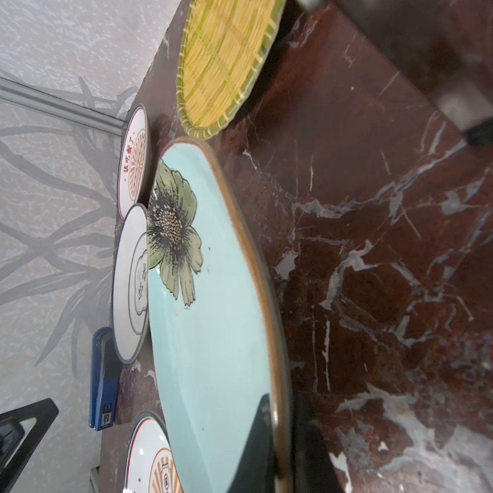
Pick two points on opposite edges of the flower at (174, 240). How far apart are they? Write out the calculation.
Actual size ~ 8.5 cm
Edge pixels: (172, 170), (177, 299)
Size in the image = sqrt((177 - 172)**2 + (299 - 170)**2) = 129 px
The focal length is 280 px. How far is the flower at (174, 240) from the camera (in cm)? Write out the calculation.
Depth = focal length * actual size / size in the image = 280 * 8.5 / 129 = 18.4 cm
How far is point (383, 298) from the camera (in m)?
0.12
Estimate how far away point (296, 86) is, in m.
0.18
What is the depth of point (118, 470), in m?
0.43
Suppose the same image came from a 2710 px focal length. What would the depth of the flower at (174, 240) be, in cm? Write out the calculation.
Depth = focal length * actual size / size in the image = 2710 * 8.5 / 129 = 178.6 cm
